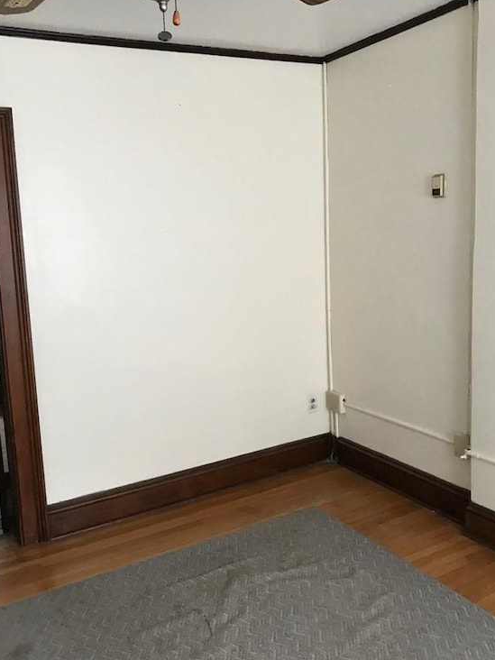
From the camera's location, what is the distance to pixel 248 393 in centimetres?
376

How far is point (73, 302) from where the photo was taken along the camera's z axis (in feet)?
10.4

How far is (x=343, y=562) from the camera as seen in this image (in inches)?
115

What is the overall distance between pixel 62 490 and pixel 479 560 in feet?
6.61

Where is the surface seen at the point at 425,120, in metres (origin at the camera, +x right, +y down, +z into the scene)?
(0.88, -1.04, 3.16)

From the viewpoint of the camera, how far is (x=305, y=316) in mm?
3923

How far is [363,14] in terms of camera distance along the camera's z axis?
3.06 m

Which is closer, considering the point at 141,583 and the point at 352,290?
the point at 141,583

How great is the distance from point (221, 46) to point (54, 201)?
1.22m

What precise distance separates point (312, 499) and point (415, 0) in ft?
8.38

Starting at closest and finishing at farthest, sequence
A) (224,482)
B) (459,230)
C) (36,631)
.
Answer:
(36,631) < (459,230) < (224,482)

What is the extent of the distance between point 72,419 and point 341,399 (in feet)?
5.37

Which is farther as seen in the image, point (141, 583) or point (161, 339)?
point (161, 339)

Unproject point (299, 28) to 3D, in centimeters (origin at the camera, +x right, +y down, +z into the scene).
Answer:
(26, -152, 320)

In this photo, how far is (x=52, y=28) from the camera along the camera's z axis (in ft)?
9.47

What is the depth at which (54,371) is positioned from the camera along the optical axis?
3.17 m

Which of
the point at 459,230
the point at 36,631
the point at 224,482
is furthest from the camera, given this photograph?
the point at 224,482

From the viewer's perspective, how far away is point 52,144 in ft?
9.92

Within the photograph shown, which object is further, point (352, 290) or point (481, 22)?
point (352, 290)

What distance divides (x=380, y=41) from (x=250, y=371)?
1933mm

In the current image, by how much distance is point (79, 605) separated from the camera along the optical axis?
2.67m

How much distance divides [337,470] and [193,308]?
137cm

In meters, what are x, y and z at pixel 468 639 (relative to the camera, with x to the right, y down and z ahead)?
(0.81, 1.13, 2.37)
